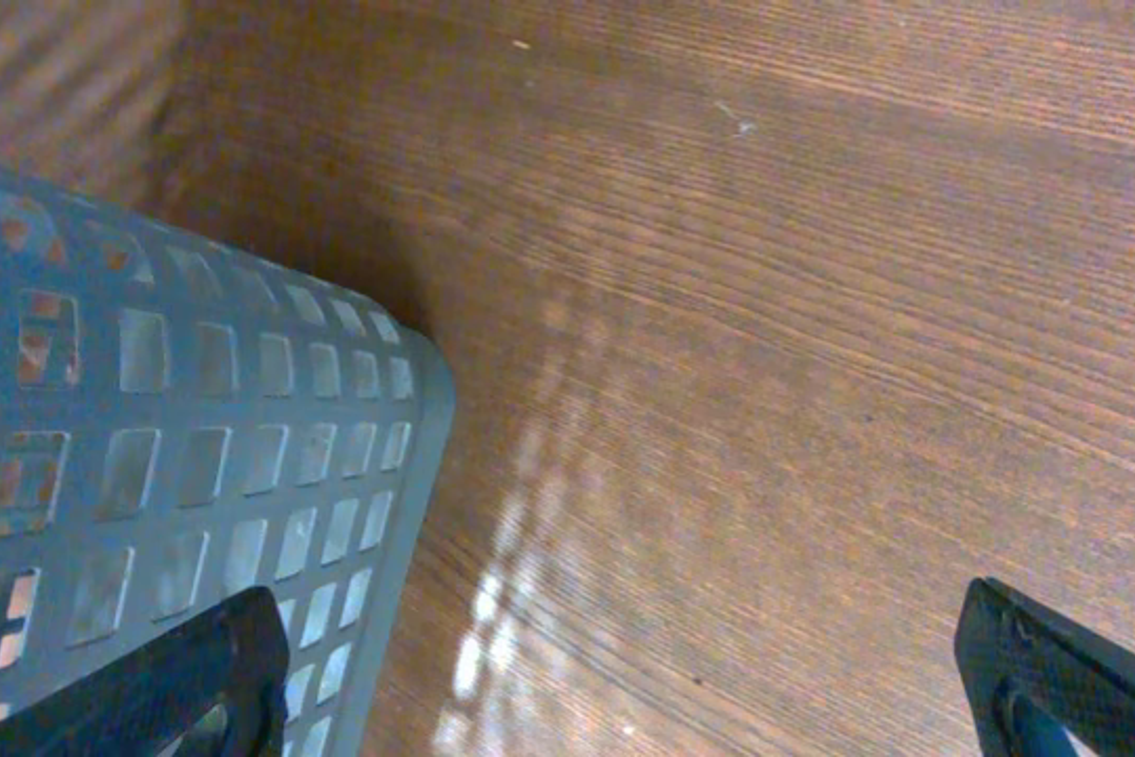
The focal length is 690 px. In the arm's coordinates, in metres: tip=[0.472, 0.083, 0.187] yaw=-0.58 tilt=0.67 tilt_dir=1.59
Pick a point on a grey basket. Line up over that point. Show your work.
Grey basket: pixel (141, 421)
Where the gripper would land: (822, 503)
Gap right in the image ~ -0.151 m
Gap up in the image ~ 0.029 m
Image right, in the arm's axes = (cos(yaw), sin(yaw)) = (cos(-0.58), sin(-0.58)) = (0.836, -0.548)
Image up, in the arm's axes = (-sin(yaw), cos(yaw)) = (0.548, 0.836)
Move = gap right * image right + gap up * image up = -0.151 * (0.836, -0.548) + 0.029 * (0.548, 0.836) = (-0.110, 0.107) m
Target = tip + move = (0.472, 0.083) + (-0.110, 0.107) = (0.362, 0.190) m
Length of the move = sqrt((-0.110)**2 + 0.107**2) = 0.153 m
Already lined up (within 0.02 m)? 0.153 >= 0.02, so no
